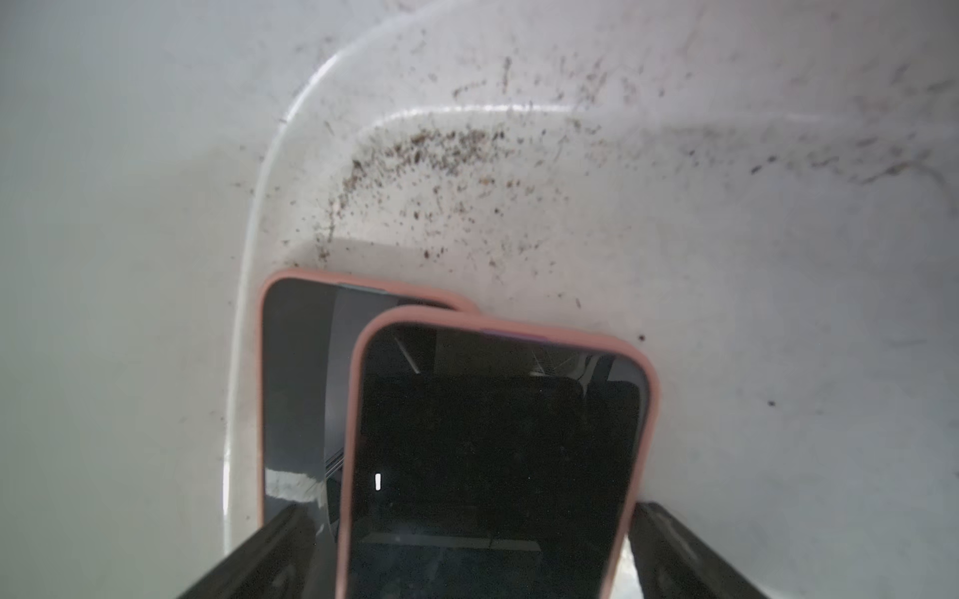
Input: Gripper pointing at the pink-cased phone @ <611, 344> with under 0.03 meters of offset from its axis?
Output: No.
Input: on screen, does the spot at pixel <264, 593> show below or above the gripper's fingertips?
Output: Below.
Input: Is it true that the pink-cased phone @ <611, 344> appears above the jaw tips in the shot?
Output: Yes.
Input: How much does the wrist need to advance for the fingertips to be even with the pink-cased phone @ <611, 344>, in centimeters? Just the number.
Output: 1.1
